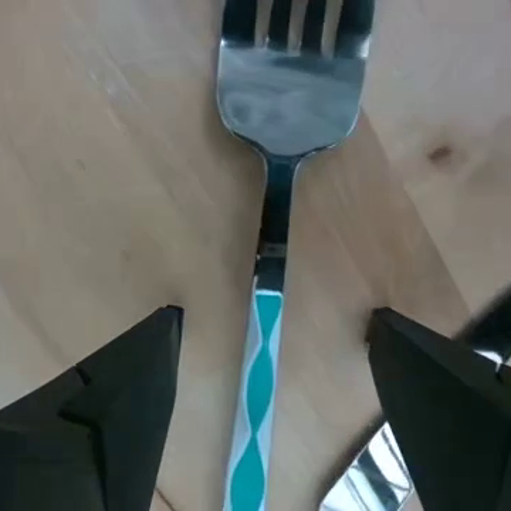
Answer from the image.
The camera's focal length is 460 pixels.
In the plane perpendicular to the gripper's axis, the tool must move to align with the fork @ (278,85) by 0.1 inches left and 2.1 inches up.
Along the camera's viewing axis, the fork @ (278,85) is 3.6 inches out.
